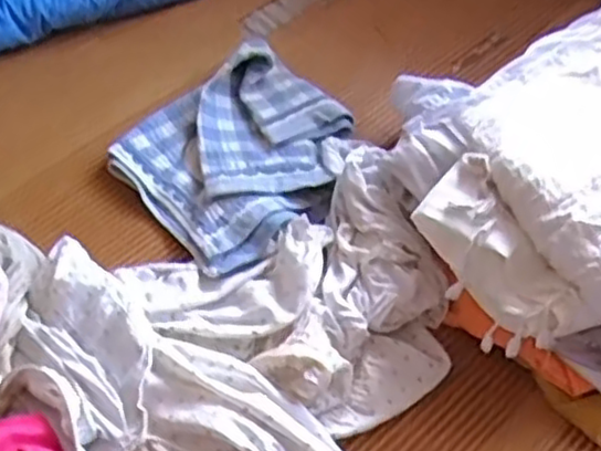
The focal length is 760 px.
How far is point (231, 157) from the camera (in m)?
0.864
